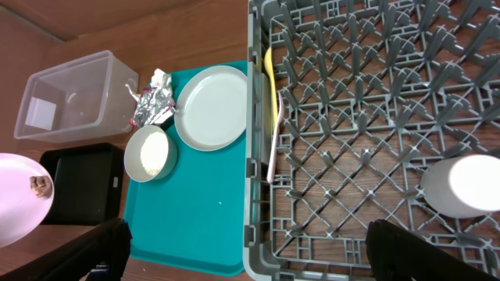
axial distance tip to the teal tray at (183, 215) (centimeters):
32.5
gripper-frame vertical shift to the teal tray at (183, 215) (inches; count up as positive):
-11.0
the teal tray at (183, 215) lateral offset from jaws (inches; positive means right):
-5.2
